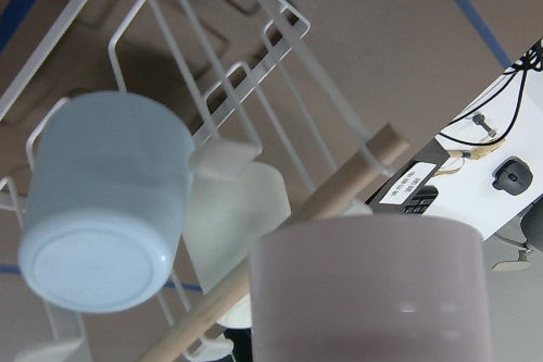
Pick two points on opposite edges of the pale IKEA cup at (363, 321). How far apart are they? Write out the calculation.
Actual size ≈ 6.3 cm
Edge pixels: (253, 321), (488, 321)
Size in the image = 488 - 253 = 235 px
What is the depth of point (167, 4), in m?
0.30
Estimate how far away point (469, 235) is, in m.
0.14
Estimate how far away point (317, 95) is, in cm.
42.4
